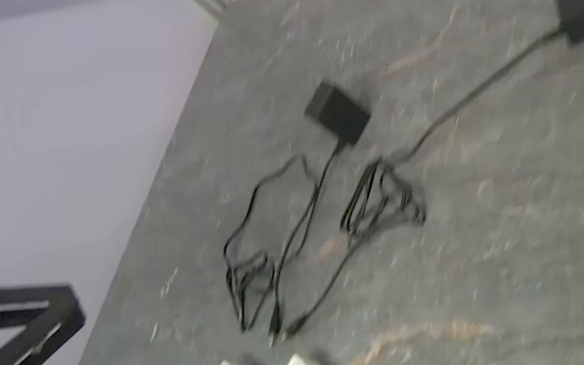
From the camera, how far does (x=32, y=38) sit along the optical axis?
79.1cm

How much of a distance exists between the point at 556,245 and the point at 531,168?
0.059 m

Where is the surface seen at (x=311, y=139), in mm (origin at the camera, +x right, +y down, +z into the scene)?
(26, -41, 539)

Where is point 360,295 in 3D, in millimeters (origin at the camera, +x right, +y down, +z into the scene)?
(56, 85, 393)

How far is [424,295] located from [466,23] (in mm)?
233

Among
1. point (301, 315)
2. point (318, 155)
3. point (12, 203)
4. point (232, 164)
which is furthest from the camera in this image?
point (12, 203)

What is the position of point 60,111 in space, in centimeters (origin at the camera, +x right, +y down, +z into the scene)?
(-29.2, -8.4, 80.2)

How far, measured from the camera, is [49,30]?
80.0 centimetres

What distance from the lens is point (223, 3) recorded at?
90.7 cm

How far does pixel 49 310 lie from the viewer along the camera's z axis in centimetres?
36.9

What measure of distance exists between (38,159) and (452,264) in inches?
24.59

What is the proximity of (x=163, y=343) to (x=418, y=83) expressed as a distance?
0.383 meters

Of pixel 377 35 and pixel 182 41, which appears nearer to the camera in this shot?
pixel 377 35

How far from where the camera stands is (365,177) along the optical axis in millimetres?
441

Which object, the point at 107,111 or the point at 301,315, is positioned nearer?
the point at 301,315

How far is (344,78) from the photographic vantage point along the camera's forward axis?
541mm

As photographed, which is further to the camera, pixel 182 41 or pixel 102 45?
pixel 182 41

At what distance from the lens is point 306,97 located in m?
0.581

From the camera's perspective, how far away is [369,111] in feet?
1.587

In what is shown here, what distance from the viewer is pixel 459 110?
1.287 ft

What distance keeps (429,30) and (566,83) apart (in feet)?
0.555

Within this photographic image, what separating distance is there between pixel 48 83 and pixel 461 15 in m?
0.580

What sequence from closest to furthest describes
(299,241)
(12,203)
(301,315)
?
(301,315) → (299,241) → (12,203)
